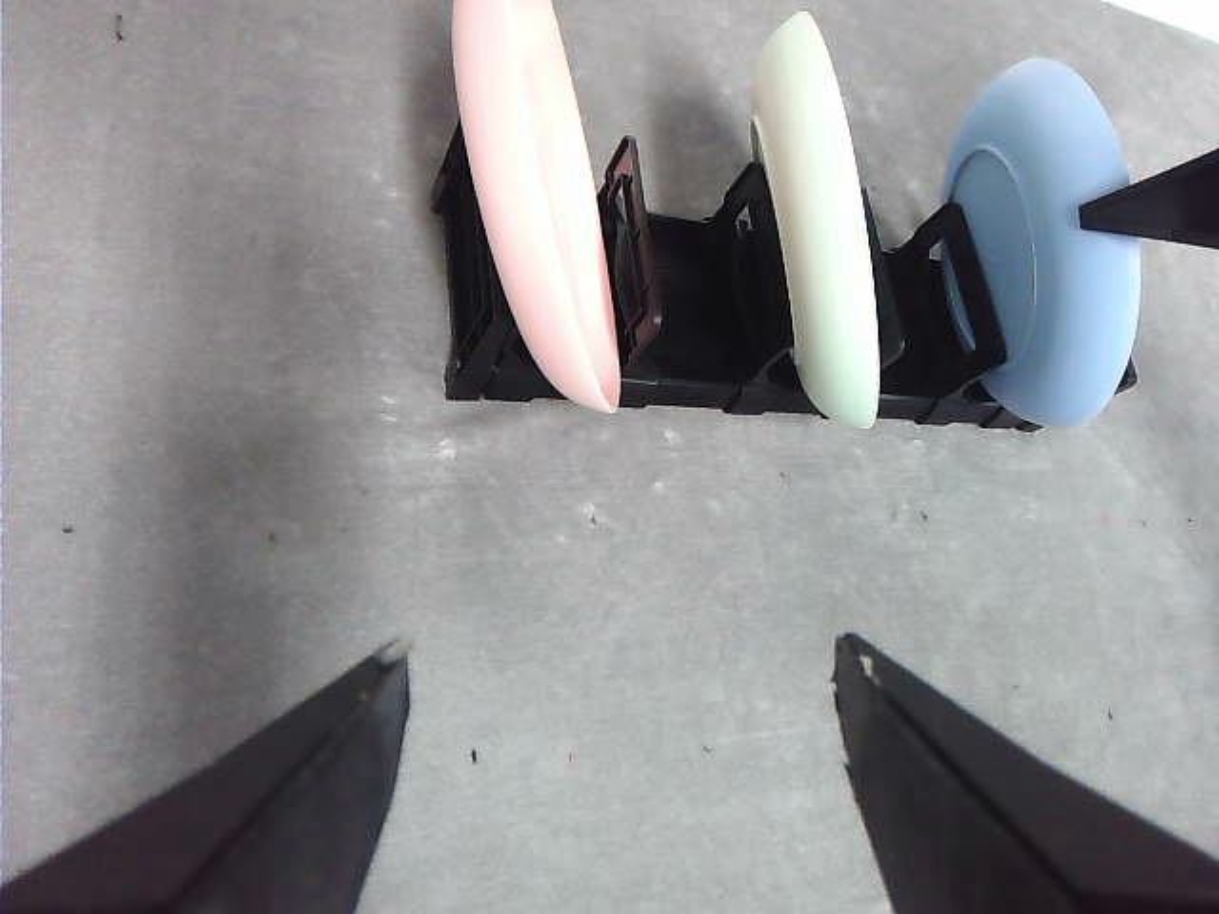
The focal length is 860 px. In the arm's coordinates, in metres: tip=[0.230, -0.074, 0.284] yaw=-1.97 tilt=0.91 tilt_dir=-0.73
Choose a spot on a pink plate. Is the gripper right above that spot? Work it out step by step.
Pink plate: at (522, 128)
Going straight down, the gripper lands at: (366, 829)
Offset right in the image ≈ -0.001 m
Offset up in the image ≈ 0.194 m
Image right, in the arm's axes = (cos(yaw), sin(yaw)) = (cos(-1.97), sin(-1.97)) = (-0.389, -0.921)
Image up, in the arm's axes = (-sin(yaw), cos(yaw)) = (0.921, -0.389)
Move = offset right × image right + offset up × image up = -0.001 × (-0.389, -0.921) + 0.194 × (0.921, -0.389) = (0.179, -0.075) m
Goal = tip + move = (0.230, -0.074) + (0.179, -0.075) = (0.409, -0.149) m
Distance to move = √(0.179² + (-0.075)²) = 0.194 m
Lined up (within 0.02 m)? 0.194 ≥ 0.02, so no
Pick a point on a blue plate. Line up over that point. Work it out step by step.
Blue plate: at (1039, 151)
Going straight down, the gripper lands at: (366, 829)
Offset right in the image ≈ 0.247 m
Offset up in the image ≈ 0.287 m
Image right, in the arm's axes = (cos(yaw), sin(yaw)) = (cos(-1.97), sin(-1.97)) = (-0.389, -0.921)
Image up, in the arm's axes = (-sin(yaw), cos(yaw)) = (0.921, -0.389)
Move = offset right × image right + offset up × image up = 0.247 × (-0.389, -0.921) + 0.287 × (0.921, -0.389) = (0.168, -0.339) m
Goal = tip + move = (0.230, -0.074) + (0.168, -0.339) = (0.398, -0.413) m
Distance to move = √(0.168² + (-0.339)²) = 0.378 m
Already lined up (within 0.02 m)? 0.378 ≥ 0.02, so no
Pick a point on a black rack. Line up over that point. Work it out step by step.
Black rack: at (699, 284)
Going straight down, the gripper lands at: (366, 829)
Offset right in the image ≈ 0.142 m
Offset up in the image ≈ 0.286 m
Image right, in the arm's axes = (cos(yaw), sin(yaw)) = (cos(-1.97), sin(-1.97)) = (-0.389, -0.921)
Image up, in the arm's axes = (-sin(yaw), cos(yaw)) = (0.921, -0.389)
Move = offset right × image right + offset up × image up = 0.142 × (-0.389, -0.921) + 0.286 × (0.921, -0.389) = (0.208, -0.242) m
Goal = tip + move = (0.230, -0.074) + (0.208, -0.242) = (0.438, -0.316) m
Distance to move = √(0.208² + (-0.242)²) = 0.319 m
Already lined up (within 0.02 m)? 0.319 ≥ 0.02, so no
